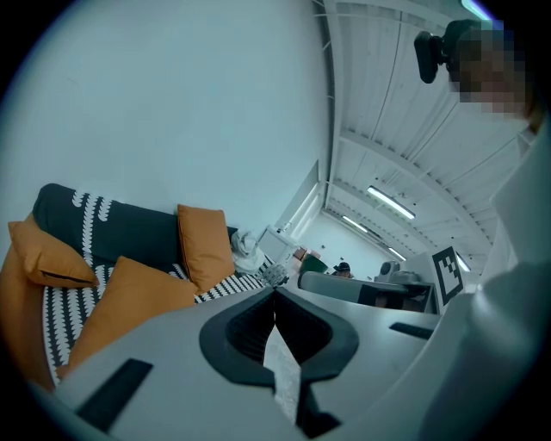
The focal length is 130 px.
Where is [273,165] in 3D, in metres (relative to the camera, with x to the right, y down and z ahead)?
(-0.009, -0.549, 1.225)

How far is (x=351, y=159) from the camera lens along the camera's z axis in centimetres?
229.3

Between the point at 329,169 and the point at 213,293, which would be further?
the point at 329,169

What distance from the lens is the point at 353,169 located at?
251.2 centimetres

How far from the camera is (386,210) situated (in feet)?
9.269

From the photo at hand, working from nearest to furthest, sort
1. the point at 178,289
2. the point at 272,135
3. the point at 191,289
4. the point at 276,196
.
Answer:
the point at 178,289
the point at 191,289
the point at 272,135
the point at 276,196

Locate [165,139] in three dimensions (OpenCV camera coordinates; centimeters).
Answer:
(-49.4, -37.1, 43.1)

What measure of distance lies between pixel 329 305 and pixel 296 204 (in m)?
2.894

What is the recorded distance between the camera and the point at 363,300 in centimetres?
9.1

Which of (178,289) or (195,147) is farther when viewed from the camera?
(195,147)

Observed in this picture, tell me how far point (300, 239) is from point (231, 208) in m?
4.961

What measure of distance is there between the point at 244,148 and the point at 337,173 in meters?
3.005

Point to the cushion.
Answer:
(130,297)

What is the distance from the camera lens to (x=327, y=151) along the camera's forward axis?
2.320 metres

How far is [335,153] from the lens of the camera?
7.219 ft

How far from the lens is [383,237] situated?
4098 millimetres

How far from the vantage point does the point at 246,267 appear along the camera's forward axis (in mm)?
1091

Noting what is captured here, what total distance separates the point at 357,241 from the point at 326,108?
5225 millimetres
